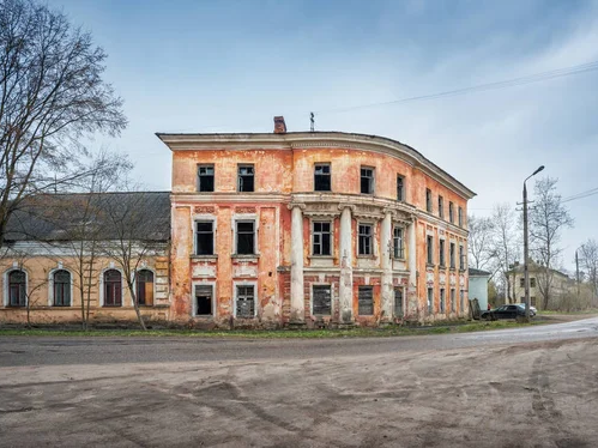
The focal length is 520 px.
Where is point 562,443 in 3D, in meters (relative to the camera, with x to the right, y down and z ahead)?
(2.88, 2.40, 5.58)

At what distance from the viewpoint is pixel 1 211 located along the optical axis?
22.3 meters

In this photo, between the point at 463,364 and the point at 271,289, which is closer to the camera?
the point at 463,364

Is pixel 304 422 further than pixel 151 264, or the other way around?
pixel 151 264

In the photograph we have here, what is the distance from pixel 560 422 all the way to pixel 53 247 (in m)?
28.4

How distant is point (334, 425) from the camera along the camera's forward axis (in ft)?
20.8

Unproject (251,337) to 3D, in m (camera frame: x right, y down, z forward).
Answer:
(-1.81, 4.28, 19.55)

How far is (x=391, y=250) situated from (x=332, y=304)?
4.49m

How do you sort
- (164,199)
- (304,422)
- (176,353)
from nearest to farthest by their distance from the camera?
1. (304,422)
2. (176,353)
3. (164,199)

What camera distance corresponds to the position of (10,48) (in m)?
21.8

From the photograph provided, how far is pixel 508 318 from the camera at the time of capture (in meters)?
38.3

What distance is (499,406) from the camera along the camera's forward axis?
24.0ft

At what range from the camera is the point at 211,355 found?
1346 cm

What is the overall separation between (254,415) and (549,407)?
4.15 metres

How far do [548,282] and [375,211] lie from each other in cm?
3748

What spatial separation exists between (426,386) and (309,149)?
19.4 meters

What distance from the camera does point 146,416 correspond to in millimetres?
6833

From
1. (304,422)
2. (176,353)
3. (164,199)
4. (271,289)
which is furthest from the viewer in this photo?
(164,199)

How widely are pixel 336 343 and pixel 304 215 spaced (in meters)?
10.5

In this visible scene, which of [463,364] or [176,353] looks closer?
[463,364]

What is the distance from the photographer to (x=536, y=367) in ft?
35.8

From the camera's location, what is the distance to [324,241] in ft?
88.8

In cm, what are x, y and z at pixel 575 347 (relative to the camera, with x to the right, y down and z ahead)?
(774, 347, 1430)
